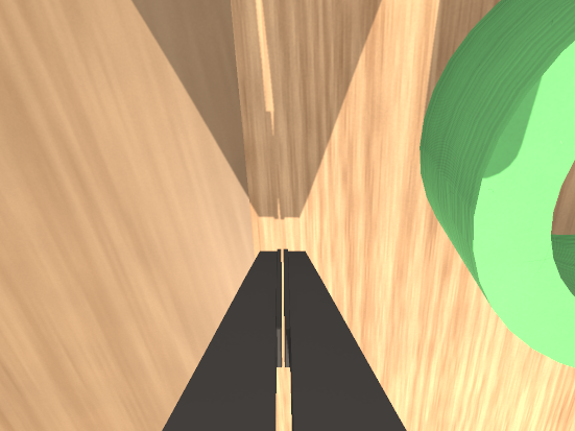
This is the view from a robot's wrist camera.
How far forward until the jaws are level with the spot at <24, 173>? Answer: 0.9 inches.
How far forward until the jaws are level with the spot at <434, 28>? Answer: 0.7 inches.
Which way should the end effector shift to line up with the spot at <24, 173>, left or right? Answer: Left.
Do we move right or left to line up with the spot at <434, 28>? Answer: Right.
